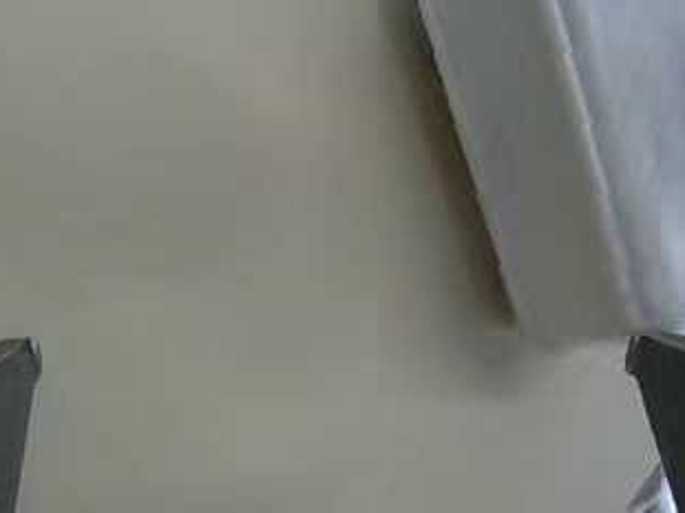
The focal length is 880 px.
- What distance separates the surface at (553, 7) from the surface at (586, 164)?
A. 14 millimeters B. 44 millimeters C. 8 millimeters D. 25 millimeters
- D.
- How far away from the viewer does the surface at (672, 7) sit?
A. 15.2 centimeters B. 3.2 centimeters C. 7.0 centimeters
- A.
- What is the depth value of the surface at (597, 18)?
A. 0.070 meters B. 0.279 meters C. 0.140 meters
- C.
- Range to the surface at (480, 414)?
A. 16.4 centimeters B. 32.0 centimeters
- A.
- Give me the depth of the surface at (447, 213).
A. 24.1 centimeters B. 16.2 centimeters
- B.
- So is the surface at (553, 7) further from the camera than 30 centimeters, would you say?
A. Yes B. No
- B.
